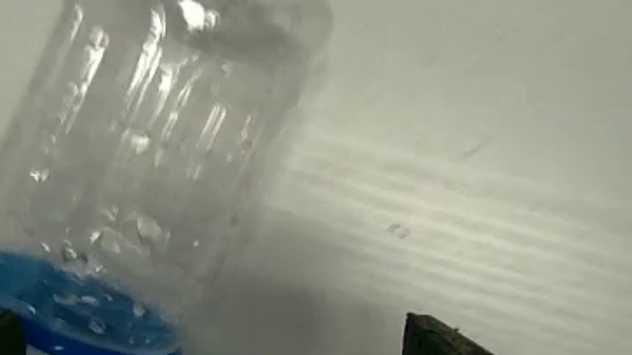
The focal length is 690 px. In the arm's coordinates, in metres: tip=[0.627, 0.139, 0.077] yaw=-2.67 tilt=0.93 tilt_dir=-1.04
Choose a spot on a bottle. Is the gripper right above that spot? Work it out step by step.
Bottle: at (121, 183)
Spot straight below the gripper: (232, 316)
Offset right in the image ~ -0.035 m
Offset up in the image ~ 0.040 m
Image right, in the arm's axes = (cos(yaw), sin(yaw)) = (cos(-2.67), sin(-2.67)) = (-0.891, -0.454)
Image up, in the arm's axes = (-sin(yaw), cos(yaw)) = (0.454, -0.891)
Move = offset right * image right + offset up * image up = -0.035 * (-0.891, -0.454) + 0.040 * (0.454, -0.891) = (0.049, -0.020) m
New position = tip + move = (0.627, 0.139) + (0.049, -0.020) = (0.676, 0.119) m
Distance to move = sqrt(0.049**2 + (-0.020)**2) = 0.053 m
Lined up (within 0.02 m)? 0.053 >= 0.02, so no
